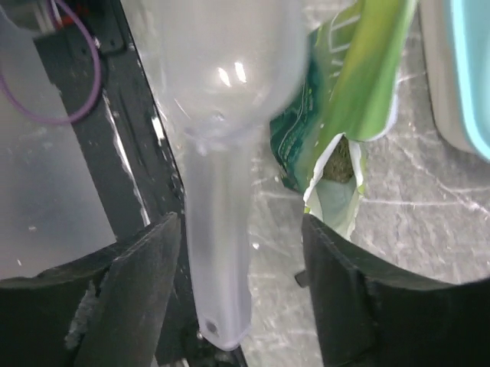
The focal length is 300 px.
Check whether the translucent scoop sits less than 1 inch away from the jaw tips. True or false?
False
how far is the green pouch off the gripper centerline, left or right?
Right by 3.0 inches
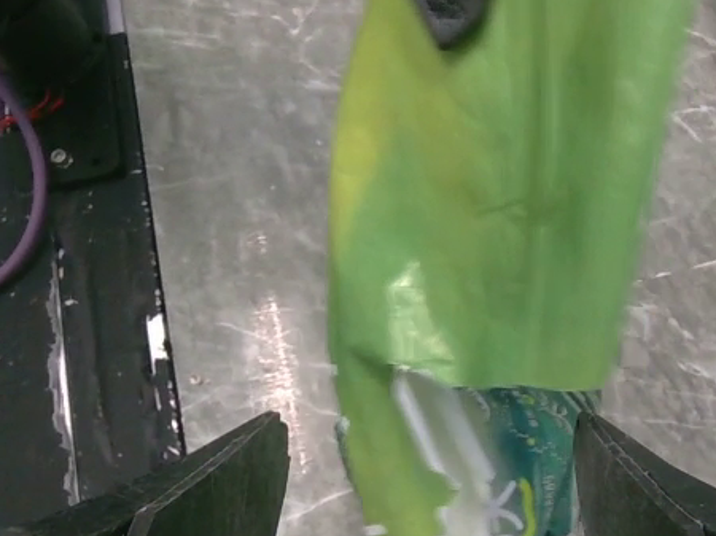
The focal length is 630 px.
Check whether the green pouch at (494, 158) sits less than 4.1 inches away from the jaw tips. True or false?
True
